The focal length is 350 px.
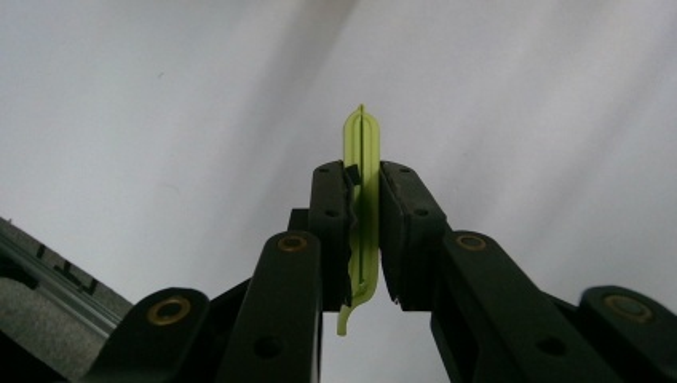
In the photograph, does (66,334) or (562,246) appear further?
(66,334)

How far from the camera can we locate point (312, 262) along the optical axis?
67mm

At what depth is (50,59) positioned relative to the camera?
0.723ft

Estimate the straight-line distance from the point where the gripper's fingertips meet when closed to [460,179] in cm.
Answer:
9.9

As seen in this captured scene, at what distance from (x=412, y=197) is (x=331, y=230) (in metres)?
0.022

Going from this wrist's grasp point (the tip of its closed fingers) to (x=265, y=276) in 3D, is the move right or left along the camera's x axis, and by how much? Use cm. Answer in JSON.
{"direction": "left", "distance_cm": 2.3}

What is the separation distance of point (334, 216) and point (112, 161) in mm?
205

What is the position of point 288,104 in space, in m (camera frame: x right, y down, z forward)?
(-0.029, -0.051, 0.201)

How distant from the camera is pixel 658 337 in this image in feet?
0.172

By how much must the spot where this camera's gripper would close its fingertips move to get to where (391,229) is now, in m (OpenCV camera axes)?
(0.003, 0.007, -0.025)

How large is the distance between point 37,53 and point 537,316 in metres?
0.301

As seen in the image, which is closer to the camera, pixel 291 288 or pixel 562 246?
pixel 291 288

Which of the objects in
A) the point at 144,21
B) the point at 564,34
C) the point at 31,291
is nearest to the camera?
the point at 564,34

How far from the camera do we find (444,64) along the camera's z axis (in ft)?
0.611

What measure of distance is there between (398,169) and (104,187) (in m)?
0.211

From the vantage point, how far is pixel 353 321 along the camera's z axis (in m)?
0.210

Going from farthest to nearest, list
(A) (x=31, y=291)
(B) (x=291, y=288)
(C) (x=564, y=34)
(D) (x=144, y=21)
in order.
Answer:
(A) (x=31, y=291) → (D) (x=144, y=21) → (C) (x=564, y=34) → (B) (x=291, y=288)

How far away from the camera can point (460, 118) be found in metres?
0.188

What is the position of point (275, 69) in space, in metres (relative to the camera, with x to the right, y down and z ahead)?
(-0.037, -0.071, 0.200)

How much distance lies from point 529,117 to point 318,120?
0.374 ft

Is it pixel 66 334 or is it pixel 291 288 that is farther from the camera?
pixel 66 334

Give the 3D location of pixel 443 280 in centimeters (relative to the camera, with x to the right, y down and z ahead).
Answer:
(2.3, 1.9, 7.6)

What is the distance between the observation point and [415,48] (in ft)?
0.615

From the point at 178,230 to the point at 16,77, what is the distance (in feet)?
0.483

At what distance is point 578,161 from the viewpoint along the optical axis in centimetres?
18.3

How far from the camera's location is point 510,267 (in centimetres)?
6.6

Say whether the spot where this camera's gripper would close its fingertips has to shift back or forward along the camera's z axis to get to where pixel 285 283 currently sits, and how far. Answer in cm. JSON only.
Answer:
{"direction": "back", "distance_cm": 5.0}
